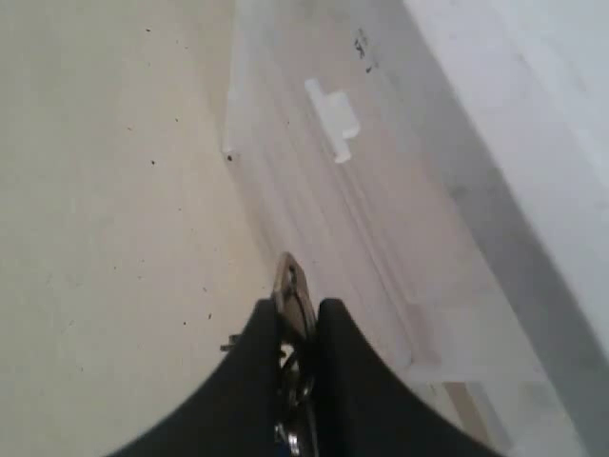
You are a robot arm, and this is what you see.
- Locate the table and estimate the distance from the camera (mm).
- (x=113, y=191), 297mm
